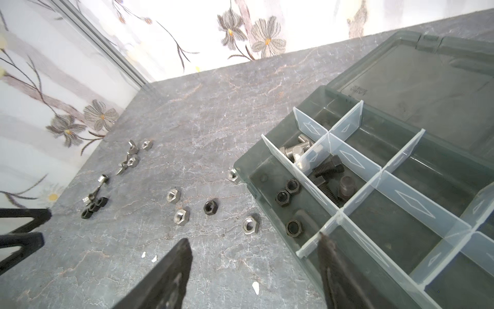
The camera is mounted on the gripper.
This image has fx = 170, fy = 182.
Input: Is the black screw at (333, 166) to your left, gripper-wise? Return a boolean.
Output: False
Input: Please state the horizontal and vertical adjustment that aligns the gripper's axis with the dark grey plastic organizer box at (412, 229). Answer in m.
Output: 0.177 to the right / 0.073 down
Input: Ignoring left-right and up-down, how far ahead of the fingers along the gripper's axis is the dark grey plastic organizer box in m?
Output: 0.070
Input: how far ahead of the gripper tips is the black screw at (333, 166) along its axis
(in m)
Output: 0.142
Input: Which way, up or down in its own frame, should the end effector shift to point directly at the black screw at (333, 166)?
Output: down
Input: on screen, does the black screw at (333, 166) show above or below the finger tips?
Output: Above
